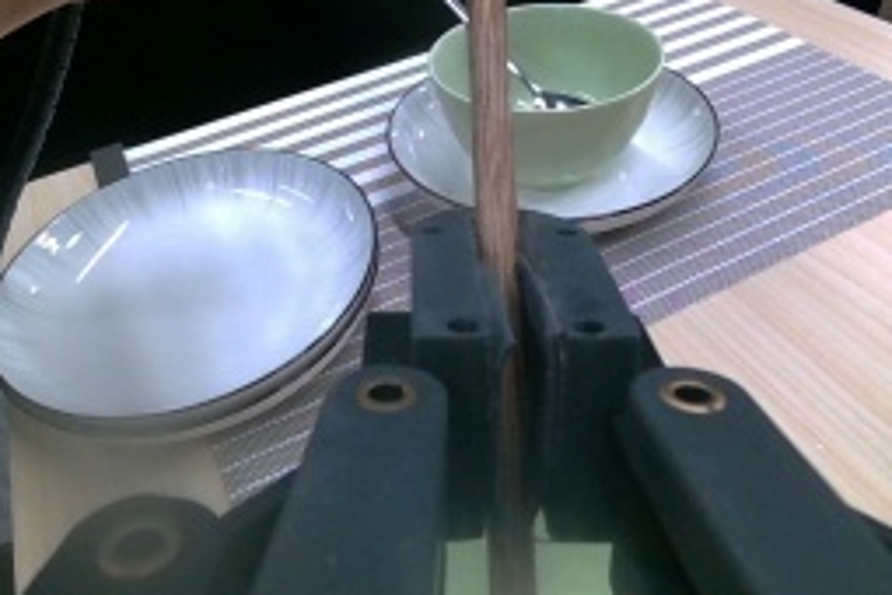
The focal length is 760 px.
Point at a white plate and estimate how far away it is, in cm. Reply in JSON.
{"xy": [183, 295], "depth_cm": 37.4}
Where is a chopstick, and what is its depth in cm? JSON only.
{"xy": [494, 246], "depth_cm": 9.5}
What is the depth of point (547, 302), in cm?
8.3
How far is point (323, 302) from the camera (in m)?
0.348
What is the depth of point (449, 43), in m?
0.427
